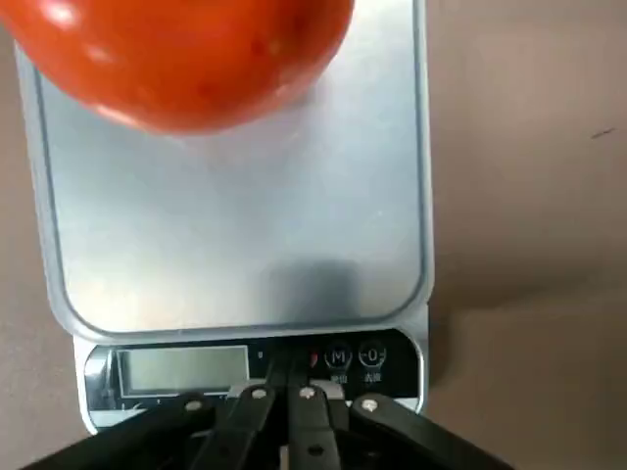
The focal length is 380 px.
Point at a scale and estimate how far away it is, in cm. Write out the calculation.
Position in the image: (203, 254)
Endpoints: (39, 228), (431, 203)
Size in pixels = √((431 - 39)² + (228 - 203)²) = 393 px
Actual size ≈ 14.4 cm
Depth = focal length × actual size / size in pixels = 380 × 14.4 / 393 = 13.9 cm
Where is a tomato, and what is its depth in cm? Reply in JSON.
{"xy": [168, 66], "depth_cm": 7.9}
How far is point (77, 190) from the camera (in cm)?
13.7
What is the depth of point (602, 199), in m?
0.177
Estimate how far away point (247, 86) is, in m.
0.086
